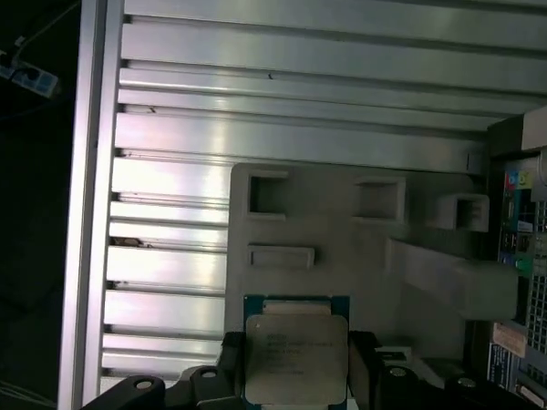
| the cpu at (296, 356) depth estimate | 0.149 m |
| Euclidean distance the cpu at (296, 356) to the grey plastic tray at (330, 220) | 0.176 m |
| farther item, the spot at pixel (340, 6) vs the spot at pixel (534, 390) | the spot at pixel (340, 6) |
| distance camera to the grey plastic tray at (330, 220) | 0.314 m |
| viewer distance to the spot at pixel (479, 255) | 0.313 m |
